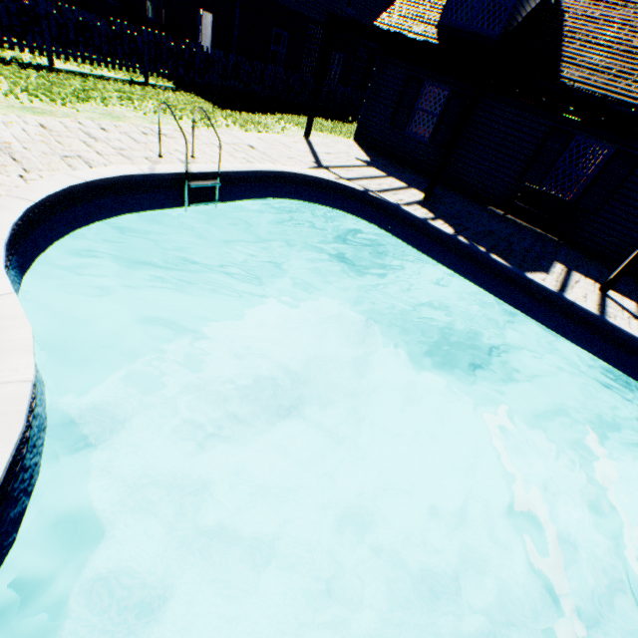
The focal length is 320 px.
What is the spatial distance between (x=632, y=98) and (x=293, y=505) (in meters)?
12.2

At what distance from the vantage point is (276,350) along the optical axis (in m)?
6.61

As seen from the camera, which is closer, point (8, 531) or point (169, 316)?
point (8, 531)

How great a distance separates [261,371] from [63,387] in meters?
3.05

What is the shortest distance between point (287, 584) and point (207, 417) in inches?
98.3

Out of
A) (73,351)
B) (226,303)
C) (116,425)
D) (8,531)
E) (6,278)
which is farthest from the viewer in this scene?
(226,303)

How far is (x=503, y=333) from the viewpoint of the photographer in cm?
727

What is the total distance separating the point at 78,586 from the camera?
10.9 ft

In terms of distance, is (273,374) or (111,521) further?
(273,374)

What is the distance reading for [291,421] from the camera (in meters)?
5.48

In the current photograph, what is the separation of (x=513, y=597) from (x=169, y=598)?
4.47 metres

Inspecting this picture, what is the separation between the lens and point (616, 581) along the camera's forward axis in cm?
467

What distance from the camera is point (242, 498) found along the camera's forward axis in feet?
14.4

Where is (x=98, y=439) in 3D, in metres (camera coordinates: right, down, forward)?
(-3.07, 1.67, 4.43)

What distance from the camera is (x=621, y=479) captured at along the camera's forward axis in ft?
18.4

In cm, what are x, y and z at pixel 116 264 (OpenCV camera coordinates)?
(-367, -98, 577)

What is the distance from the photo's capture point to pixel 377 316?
855cm

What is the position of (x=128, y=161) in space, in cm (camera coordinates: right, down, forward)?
(-328, -270, 548)

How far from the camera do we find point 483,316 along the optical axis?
7418 millimetres

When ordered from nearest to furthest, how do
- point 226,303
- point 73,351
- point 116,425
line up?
1. point 116,425
2. point 73,351
3. point 226,303

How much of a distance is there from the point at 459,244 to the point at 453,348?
8.66 feet

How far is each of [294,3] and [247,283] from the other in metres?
16.9

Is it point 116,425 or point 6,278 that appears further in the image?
point 116,425
